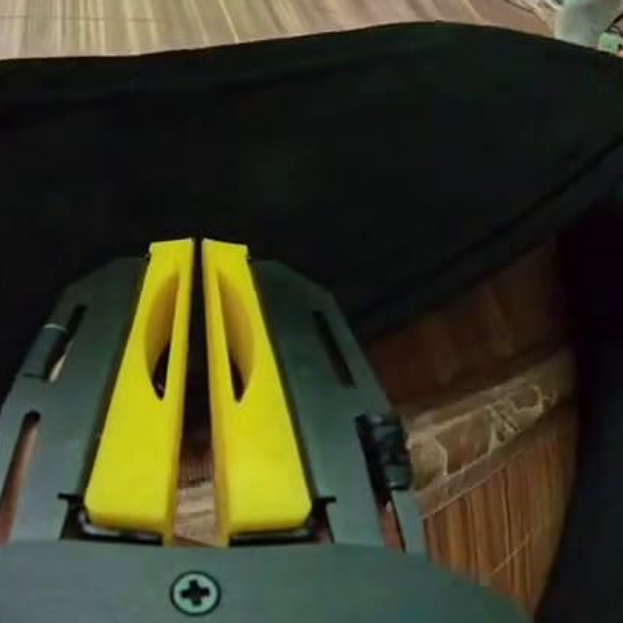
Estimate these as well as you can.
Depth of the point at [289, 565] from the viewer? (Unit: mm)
55 mm
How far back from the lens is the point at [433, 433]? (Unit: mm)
316 mm
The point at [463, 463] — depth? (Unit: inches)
13 in
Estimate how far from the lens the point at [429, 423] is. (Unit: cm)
32 cm
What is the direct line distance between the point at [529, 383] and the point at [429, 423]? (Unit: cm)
14 cm
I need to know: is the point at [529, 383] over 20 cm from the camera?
yep
